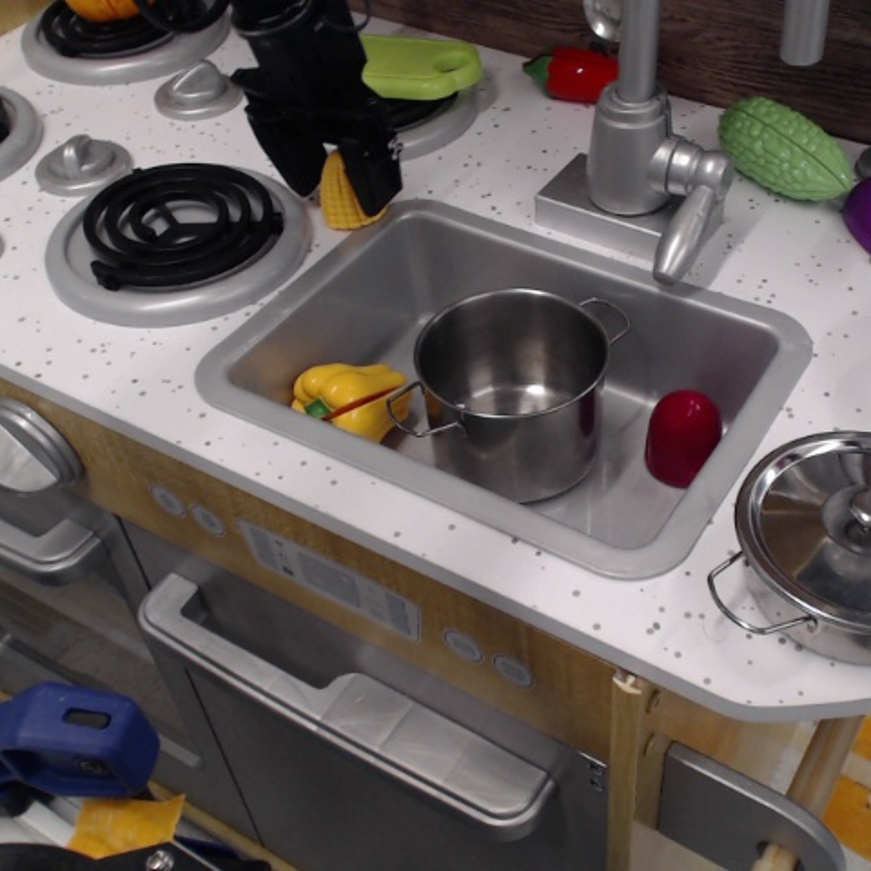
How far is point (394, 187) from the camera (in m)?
0.593
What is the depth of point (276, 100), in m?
0.554
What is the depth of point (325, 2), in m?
0.528
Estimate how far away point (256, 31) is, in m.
0.509
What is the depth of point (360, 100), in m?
0.541
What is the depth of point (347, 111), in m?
0.537
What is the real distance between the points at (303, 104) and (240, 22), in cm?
4.8
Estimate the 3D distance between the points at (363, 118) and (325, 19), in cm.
5.0
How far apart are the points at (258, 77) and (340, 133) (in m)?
0.055
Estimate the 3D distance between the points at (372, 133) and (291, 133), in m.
0.064
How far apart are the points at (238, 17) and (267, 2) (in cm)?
1.6
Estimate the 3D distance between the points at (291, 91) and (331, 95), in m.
0.019
